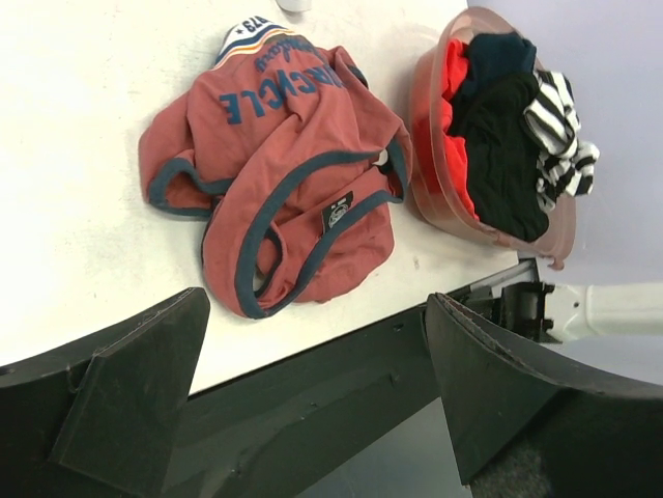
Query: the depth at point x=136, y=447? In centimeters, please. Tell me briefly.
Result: 9.8 cm.
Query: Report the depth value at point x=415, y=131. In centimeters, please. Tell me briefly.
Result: Roughly 51.6 cm from the viewpoint.
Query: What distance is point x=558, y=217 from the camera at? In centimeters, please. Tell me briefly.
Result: Around 70.8 cm.
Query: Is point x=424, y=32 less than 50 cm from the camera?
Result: no
